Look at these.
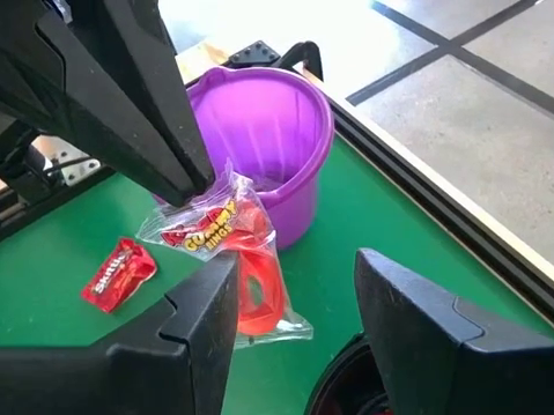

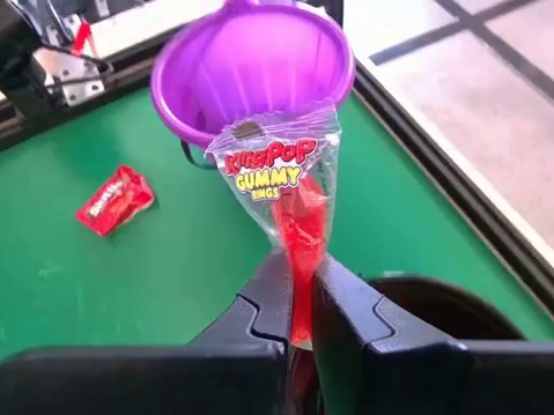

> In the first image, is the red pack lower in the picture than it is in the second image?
yes
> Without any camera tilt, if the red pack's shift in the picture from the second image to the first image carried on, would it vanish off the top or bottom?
bottom
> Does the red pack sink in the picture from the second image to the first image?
yes
